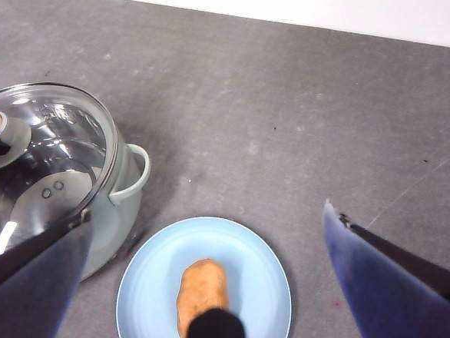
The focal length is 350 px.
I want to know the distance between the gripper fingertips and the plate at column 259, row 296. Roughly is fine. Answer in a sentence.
The fingertips are 13 inches from the plate.

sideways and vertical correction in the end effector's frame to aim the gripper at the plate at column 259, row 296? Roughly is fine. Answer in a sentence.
Move 2 inches to the right and 9 inches down.

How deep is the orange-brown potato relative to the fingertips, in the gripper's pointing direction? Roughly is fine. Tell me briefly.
The orange-brown potato: 7 inches.

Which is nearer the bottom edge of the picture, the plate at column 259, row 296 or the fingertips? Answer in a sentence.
The plate at column 259, row 296 is closer to the bottom edge than the fingertips.

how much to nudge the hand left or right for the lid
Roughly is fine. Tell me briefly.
About 11 inches to the left, I think.

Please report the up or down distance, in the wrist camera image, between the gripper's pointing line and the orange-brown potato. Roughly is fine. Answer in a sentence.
Nudge it 8 inches down.

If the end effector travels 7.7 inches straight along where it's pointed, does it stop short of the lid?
yes

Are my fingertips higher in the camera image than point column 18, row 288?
Yes.

